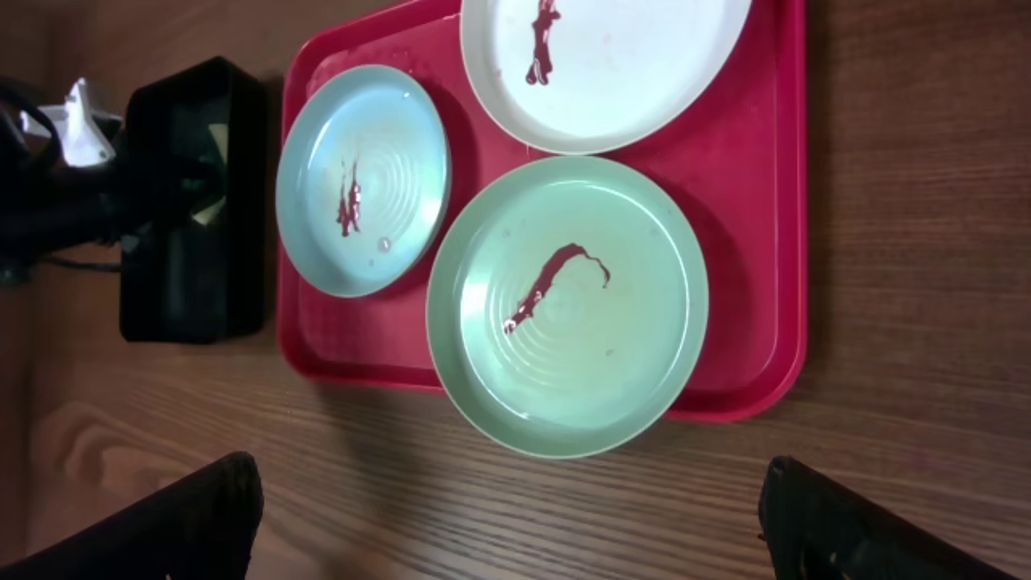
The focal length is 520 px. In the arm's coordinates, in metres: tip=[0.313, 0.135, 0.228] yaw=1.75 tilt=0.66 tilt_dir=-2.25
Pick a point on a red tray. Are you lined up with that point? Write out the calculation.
Red tray: at (725, 158)
Spot straight below the gripper: (689, 374)
Gap right in the image ≈ 0.018 m
Gap up in the image ≈ 0.122 m
Image right, in the arm's axes = (cos(yaw), sin(yaw)) = (cos(1.75), sin(1.75)) = (-0.178, 0.984)
Image up, in the arm's axes = (-sin(yaw), cos(yaw)) = (-0.984, -0.178)
Move = gap right · image right + gap up · image up = 0.018 · (-0.178, 0.984) + 0.122 · (-0.984, -0.178) = (-0.123, -0.004) m
New position = tip + move = (0.313, 0.135) + (-0.123, -0.004) = (0.190, 0.131) m
Distance to move = √((-0.123)² + (-0.004)²) = 0.123 m
Lined up (within 0.02 m)? 0.123 ≥ 0.02, so no
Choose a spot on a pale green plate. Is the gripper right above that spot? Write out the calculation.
Pale green plate: at (564, 384)
Spot straight below the gripper: (689, 374)
Gap right in the image ≈ -0.077 m
Gap up in the image ≈ -0.012 m
Image right, in the arm's axes = (cos(yaw), sin(yaw)) = (cos(1.75), sin(1.75)) = (-0.178, 0.984)
Image up, in the arm's axes = (-sin(yaw), cos(yaw)) = (-0.984, -0.178)
Move = gap right · image right + gap up · image up = -0.077 · (-0.178, 0.984) + (-0.012) · (-0.984, -0.178) = (0.026, -0.074) m
New position = tip + move = (0.313, 0.135) + (0.026, -0.074) = (0.339, 0.061) m
Distance to move = √(0.026² + (-0.074)²) = 0.078 m
Lined up (within 0.02 m)? 0.078 ≥ 0.02, so no
